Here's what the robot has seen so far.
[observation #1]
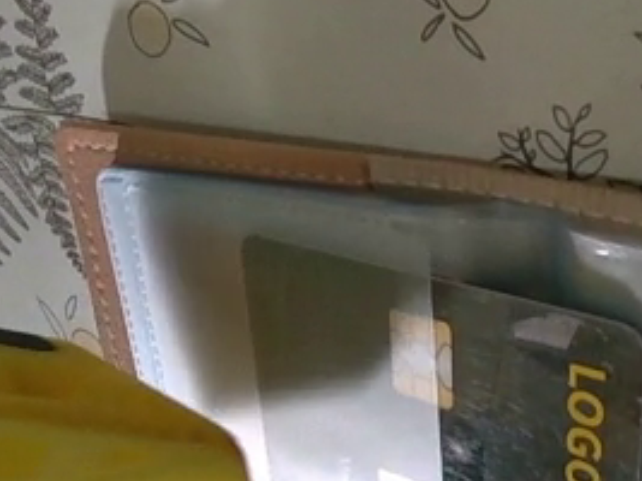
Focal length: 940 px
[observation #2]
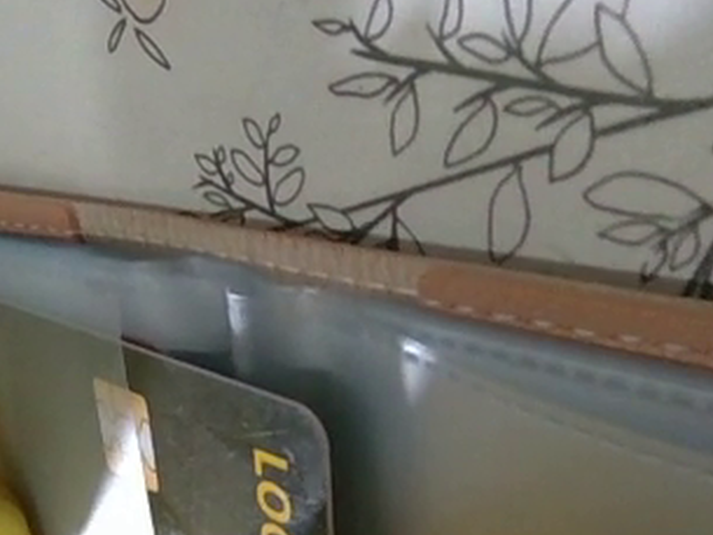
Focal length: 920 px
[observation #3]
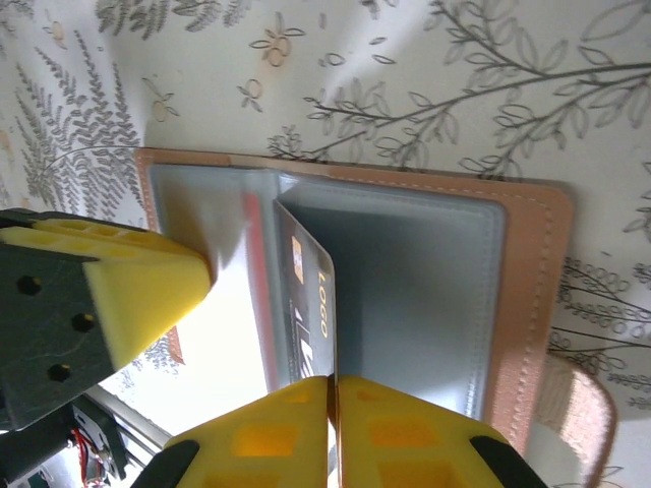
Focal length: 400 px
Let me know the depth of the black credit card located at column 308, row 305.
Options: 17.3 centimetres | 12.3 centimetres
12.3 centimetres
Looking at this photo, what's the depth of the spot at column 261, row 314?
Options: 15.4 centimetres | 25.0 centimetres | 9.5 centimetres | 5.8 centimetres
15.4 centimetres
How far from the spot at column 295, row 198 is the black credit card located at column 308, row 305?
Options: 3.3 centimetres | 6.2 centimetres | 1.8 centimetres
3.3 centimetres
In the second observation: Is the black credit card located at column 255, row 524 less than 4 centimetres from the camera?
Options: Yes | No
No
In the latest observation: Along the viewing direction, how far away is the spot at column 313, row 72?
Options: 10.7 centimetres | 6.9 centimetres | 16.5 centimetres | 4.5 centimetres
10.7 centimetres
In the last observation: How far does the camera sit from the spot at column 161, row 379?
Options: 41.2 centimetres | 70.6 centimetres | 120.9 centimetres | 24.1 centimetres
24.1 centimetres
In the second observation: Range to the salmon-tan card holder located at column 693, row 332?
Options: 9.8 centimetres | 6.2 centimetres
6.2 centimetres
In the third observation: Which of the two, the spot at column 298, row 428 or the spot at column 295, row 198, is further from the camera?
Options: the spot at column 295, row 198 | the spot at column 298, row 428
the spot at column 295, row 198
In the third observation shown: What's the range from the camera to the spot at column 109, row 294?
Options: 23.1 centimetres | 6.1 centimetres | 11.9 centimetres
11.9 centimetres
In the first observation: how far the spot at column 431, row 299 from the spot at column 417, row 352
0.8 centimetres.
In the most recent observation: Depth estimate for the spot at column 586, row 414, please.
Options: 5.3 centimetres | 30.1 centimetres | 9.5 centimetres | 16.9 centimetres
9.5 centimetres
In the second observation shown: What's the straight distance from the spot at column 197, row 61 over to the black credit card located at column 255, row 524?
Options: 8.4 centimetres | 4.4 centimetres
4.4 centimetres
